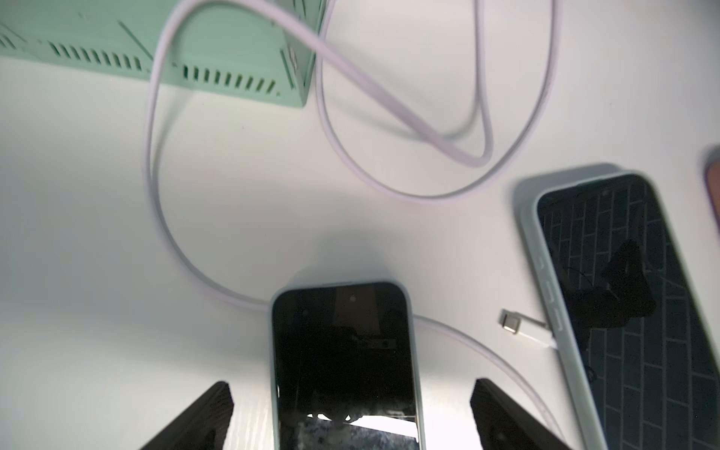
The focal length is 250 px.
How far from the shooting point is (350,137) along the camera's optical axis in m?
0.151

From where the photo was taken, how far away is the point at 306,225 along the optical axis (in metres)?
0.144

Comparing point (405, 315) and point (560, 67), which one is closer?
point (405, 315)

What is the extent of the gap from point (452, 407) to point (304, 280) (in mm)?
101

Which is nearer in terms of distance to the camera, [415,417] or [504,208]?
[415,417]

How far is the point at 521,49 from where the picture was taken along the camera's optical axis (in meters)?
0.157

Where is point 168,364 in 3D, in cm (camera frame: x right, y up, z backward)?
(-9.9, -6.2, -13.6)

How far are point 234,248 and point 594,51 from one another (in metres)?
0.246

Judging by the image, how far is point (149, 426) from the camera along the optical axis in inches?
5.20

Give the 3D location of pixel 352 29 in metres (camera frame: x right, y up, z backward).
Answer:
(0.001, 0.125, -0.158)

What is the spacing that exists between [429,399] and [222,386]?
10.3cm

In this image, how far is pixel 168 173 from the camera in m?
0.148

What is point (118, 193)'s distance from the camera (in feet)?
0.483

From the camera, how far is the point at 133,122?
15.2 centimetres

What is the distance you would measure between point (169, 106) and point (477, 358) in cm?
22.5

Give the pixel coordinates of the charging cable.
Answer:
(148, 156)

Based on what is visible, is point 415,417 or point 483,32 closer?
point 415,417

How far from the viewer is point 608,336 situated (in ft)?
0.413
